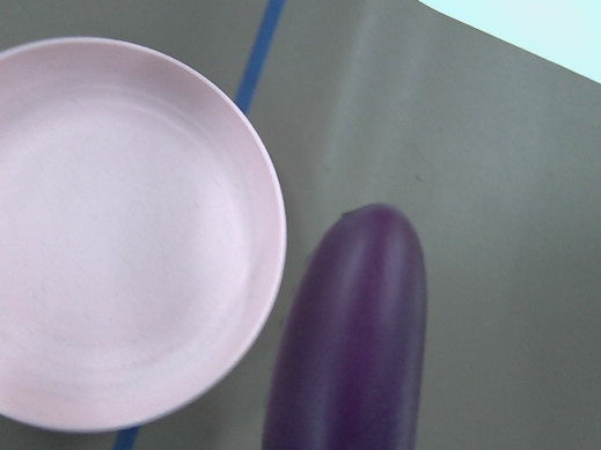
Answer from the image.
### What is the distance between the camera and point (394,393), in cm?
Looks like 13 centimeters.

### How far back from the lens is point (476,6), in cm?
Looks like 48 centimeters.

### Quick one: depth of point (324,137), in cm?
Around 33 centimeters.

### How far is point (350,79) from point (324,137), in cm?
My estimate is 4 centimeters.

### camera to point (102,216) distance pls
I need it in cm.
About 30 centimeters.

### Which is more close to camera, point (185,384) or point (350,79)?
Going with point (185,384).

